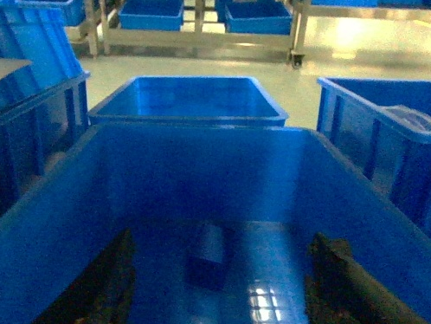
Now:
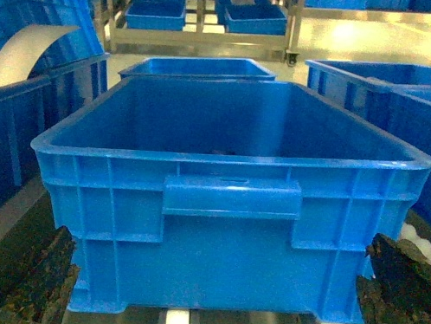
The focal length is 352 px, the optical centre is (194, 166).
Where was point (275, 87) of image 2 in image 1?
[286, 137]
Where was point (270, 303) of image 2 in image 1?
out of view
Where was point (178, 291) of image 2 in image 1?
out of view
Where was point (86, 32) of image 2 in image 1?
[59, 51]
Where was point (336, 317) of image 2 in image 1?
out of view
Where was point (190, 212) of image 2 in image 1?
out of view
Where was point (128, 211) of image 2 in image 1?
out of view
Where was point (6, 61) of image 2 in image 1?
out of view
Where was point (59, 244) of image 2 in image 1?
on the gripper
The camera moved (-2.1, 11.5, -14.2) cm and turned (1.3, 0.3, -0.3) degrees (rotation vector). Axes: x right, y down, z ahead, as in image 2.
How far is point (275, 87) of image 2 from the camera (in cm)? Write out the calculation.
Same point in image 1: (286, 137)
Lens distortion: small
With the camera's turn undone = (286, 137) rotated by (-1.3, -0.3, 0.3) degrees = (284, 146)
Shift in y = 146 − 87 = 59 px
Pixels from centre = 146 − 166 = -20 px
Depth = (focal length × move down − pixels from centre × move ahead) ÷ shift = (352 × 11.5 − (-20) × (-14.2)) ÷ 59 = (4048 − 284) ÷ 59 = 3764 ÷ 59 = 63.8 cm
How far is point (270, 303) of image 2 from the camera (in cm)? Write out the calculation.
Same point in image 1: out of view, so can't triangulate
Depth ≈ 32.2 cm
